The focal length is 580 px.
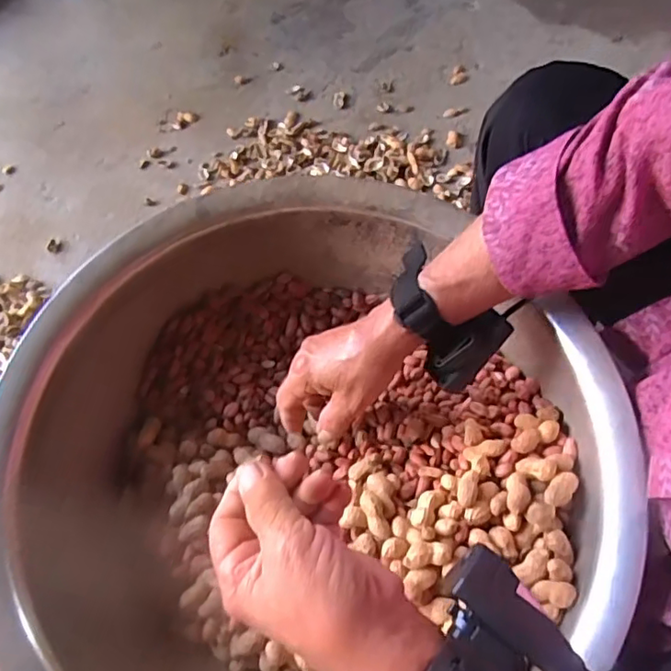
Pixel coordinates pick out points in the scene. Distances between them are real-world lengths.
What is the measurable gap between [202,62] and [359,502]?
2.666ft

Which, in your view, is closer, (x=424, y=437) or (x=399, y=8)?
(x=424, y=437)

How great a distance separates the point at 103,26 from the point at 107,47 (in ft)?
0.153

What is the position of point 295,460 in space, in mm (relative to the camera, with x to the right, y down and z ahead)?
(-21, 69, 313)

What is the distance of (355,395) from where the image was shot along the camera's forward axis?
0.415 meters

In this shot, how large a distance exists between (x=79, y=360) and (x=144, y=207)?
1.493ft

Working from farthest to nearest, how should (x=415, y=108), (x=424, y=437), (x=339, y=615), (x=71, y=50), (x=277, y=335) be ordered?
(x=71, y=50) > (x=415, y=108) > (x=277, y=335) > (x=424, y=437) > (x=339, y=615)

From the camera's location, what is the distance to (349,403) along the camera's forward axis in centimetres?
41.9

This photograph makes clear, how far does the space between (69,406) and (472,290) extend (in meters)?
0.321

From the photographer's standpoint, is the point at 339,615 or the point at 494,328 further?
the point at 494,328

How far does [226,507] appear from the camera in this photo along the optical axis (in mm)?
296

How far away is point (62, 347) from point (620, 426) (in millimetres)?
424

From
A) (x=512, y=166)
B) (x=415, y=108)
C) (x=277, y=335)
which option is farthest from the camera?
(x=415, y=108)

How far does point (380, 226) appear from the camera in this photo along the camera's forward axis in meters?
0.497

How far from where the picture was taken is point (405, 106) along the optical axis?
867mm

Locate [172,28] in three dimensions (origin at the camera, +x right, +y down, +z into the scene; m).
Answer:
(-0.272, -0.513, 0.991)

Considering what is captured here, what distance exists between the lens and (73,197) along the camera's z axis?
0.881 meters

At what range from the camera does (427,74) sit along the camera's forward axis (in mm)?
883

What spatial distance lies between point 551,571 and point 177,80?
90.3 centimetres

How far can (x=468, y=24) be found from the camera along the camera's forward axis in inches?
34.92

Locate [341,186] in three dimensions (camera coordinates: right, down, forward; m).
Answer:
(0.005, -0.121, 0.477)

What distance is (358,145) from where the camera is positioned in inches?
33.30

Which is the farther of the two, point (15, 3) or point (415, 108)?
point (15, 3)
